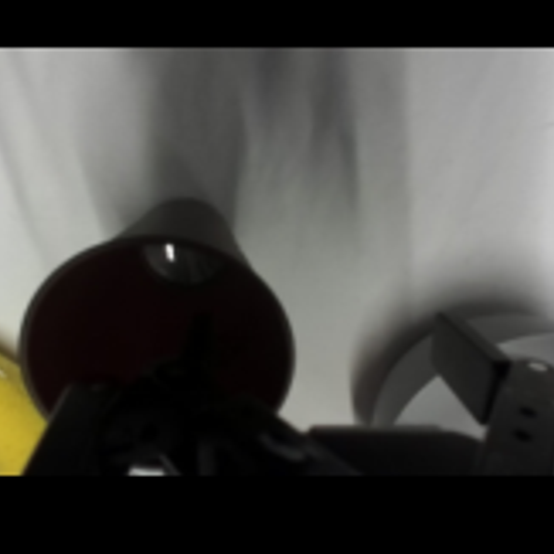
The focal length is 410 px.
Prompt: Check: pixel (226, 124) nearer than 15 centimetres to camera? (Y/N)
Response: N.

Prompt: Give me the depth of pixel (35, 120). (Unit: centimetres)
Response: About 22.2 centimetres.

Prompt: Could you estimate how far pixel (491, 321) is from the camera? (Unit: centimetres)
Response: About 26.3 centimetres.

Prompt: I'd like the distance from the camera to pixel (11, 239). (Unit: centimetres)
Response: About 24.5 centimetres.

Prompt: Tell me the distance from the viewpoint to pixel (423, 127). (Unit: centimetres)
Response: About 24.7 centimetres.

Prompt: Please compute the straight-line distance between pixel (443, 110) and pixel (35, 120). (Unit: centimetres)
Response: About 23.4 centimetres.

